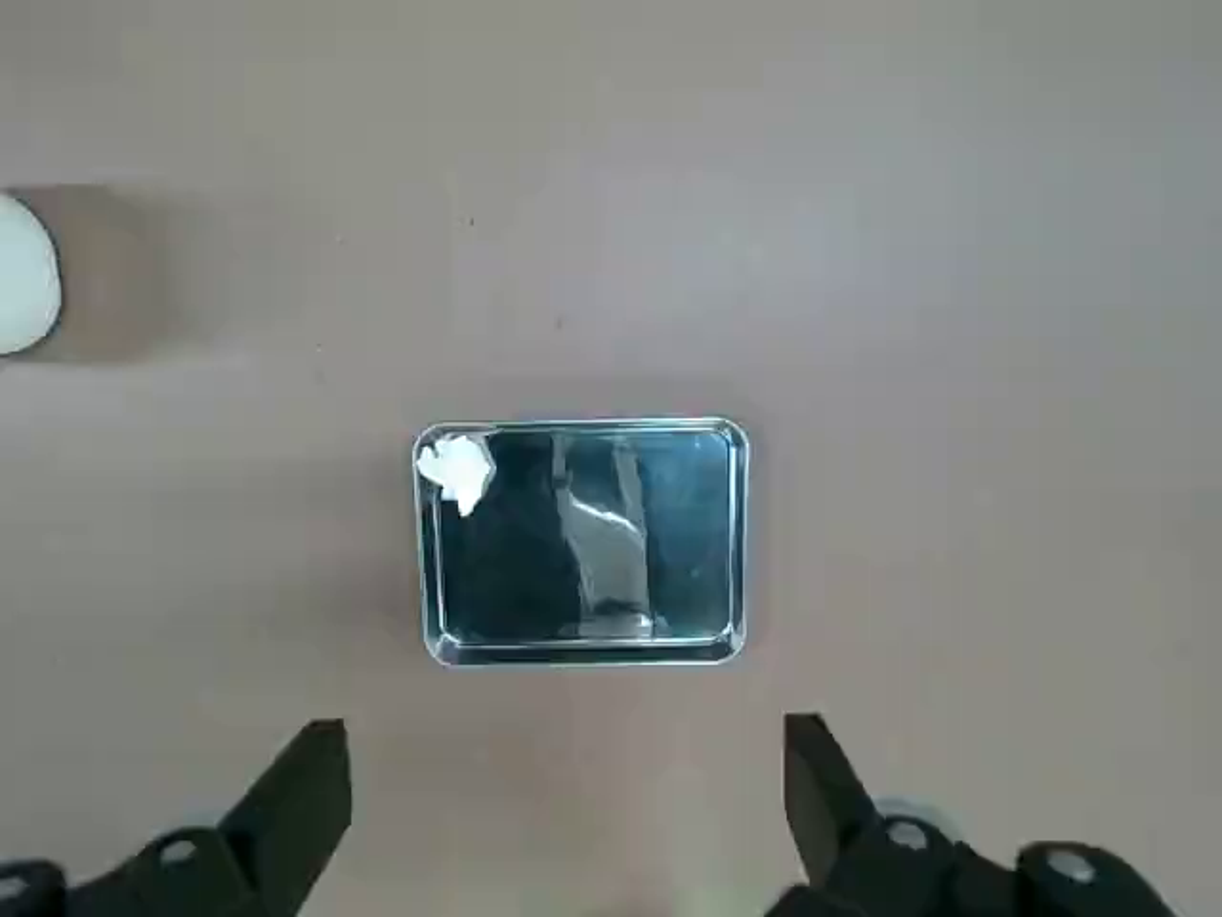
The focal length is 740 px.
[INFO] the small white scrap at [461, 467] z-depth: 23.5in
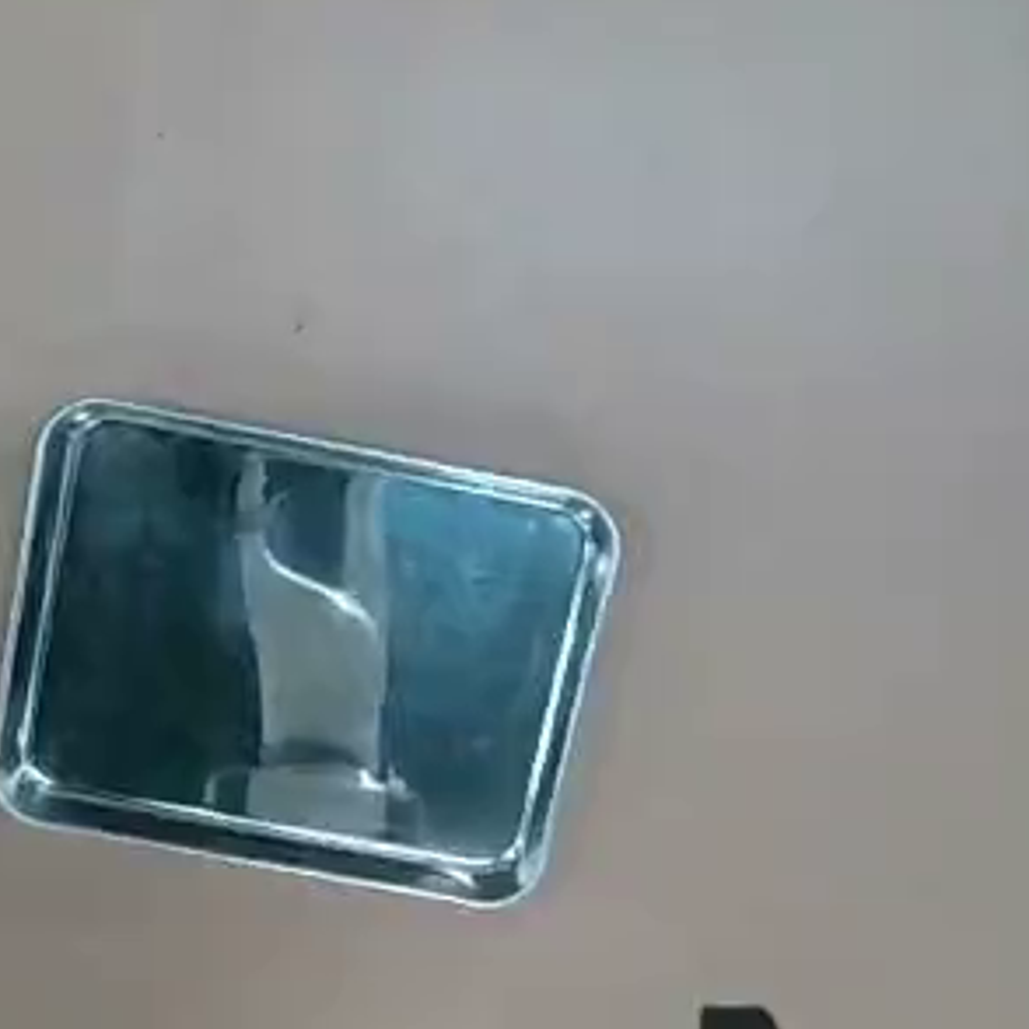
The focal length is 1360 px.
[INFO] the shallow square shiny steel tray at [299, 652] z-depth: 25.0in
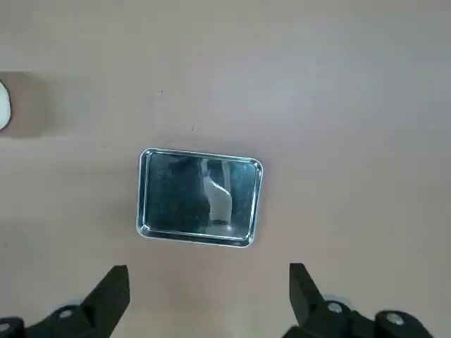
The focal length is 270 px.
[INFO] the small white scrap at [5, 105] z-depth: 22.2in
